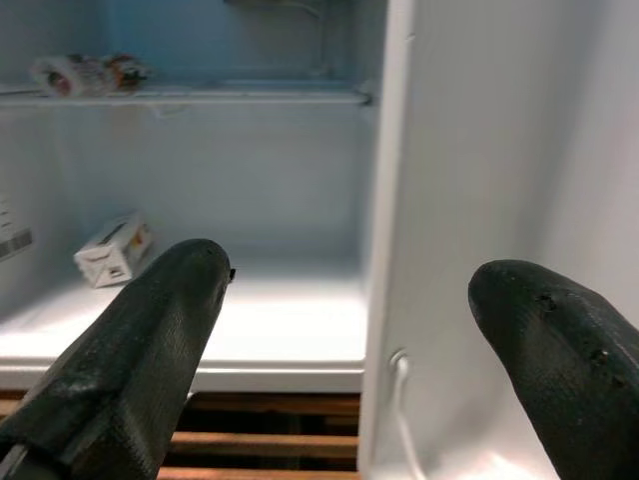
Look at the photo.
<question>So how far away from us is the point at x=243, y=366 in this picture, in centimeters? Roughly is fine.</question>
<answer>roughly 31cm</answer>
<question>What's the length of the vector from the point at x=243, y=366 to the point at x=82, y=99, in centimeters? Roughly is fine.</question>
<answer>roughly 27cm</answer>
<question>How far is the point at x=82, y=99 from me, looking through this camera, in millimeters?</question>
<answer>roughly 348mm</answer>
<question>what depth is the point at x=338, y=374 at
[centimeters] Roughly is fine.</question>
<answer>roughly 31cm</answer>
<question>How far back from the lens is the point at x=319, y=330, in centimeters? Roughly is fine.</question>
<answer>roughly 35cm</answer>
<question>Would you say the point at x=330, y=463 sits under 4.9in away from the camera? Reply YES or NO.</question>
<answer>NO</answer>
